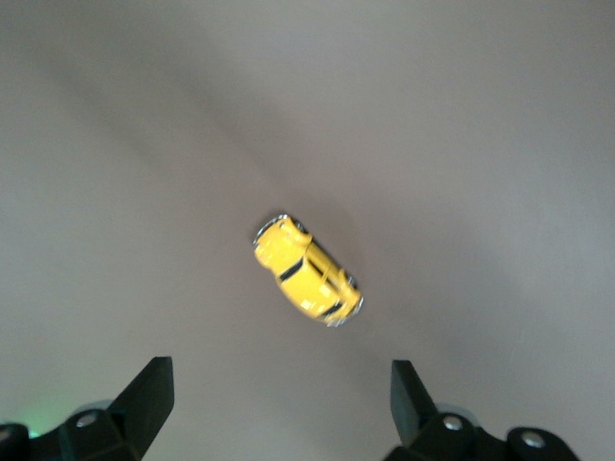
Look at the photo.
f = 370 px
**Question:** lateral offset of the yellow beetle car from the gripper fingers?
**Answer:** 18 mm to the right

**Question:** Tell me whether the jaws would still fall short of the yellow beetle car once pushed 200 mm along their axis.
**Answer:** no

